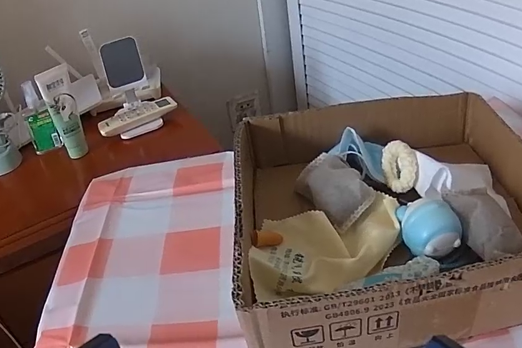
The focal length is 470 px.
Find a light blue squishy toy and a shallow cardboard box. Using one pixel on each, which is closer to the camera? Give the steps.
Light blue squishy toy: at (431, 231), depth: about 32.9 cm
Shallow cardboard box: at (409, 315), depth: about 28.1 cm
Compare the depths: 28.1 < 32.9
Closer to the camera: shallow cardboard box
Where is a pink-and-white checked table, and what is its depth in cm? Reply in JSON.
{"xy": [178, 259], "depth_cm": 41.8}
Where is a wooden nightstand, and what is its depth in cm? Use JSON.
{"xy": [29, 197], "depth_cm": 63.9}
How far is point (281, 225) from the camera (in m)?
0.40
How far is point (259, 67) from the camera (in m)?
1.09
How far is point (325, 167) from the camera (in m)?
0.41
